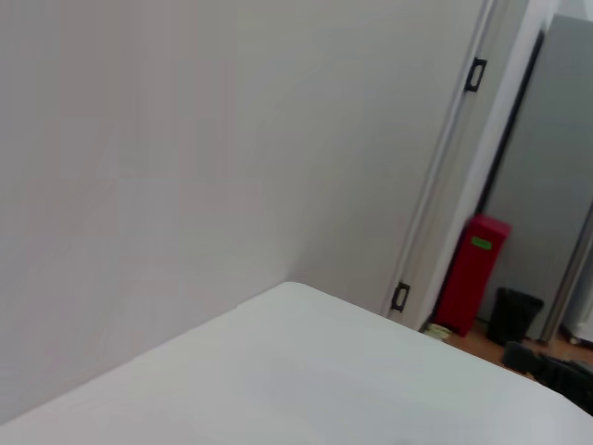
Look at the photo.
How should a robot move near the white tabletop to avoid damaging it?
Approach slowly and avoid scraping or pressing hard on its smooth surface.

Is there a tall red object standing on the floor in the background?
Yes, on the right side

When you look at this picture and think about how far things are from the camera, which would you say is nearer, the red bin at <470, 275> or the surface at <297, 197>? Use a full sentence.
Between the surface at <297, 197> and the red bin at <470, 275>, the nearer to the camera turns out to be the surface at <297, 197>.

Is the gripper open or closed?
Can't tell from this view

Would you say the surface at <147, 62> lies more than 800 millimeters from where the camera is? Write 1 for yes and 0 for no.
0

